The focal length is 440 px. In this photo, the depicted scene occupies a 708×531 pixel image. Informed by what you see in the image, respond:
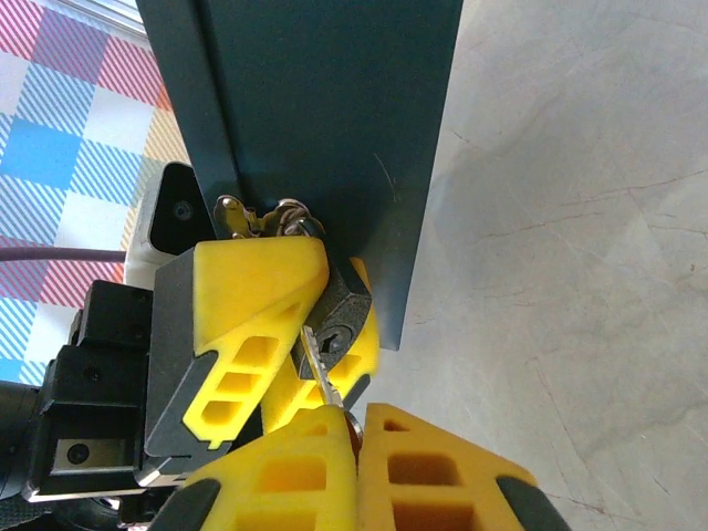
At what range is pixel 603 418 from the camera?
156 millimetres

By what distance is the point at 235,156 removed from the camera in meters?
0.13

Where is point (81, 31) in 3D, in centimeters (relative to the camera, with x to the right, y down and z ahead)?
(-42.1, -37.1, 67.7)

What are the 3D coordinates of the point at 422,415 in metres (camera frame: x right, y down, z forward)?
(0.040, 0.082, 0.239)

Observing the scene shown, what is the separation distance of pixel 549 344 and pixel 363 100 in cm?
13.1

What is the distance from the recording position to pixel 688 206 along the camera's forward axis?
0.15 meters

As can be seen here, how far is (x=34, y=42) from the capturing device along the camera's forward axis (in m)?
0.65

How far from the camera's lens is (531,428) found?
0.18 metres

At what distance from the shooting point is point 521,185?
0.696 feet

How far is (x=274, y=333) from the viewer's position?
112 mm

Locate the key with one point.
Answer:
[320,374]

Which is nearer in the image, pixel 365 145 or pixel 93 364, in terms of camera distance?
pixel 365 145

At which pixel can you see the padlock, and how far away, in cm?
[341, 313], 11.2 cm

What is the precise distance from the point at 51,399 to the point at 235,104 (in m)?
0.10

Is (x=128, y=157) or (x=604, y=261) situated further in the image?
(x=128, y=157)

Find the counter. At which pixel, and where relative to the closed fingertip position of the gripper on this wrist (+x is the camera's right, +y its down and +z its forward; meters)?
(575, 221), offset (0.094, -0.054, 0.090)

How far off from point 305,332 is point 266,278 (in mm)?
18

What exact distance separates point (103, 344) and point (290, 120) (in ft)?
0.32

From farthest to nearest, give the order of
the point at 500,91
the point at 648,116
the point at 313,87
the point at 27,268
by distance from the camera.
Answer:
the point at 27,268 > the point at 500,91 > the point at 648,116 > the point at 313,87

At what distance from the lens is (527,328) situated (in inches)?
7.56
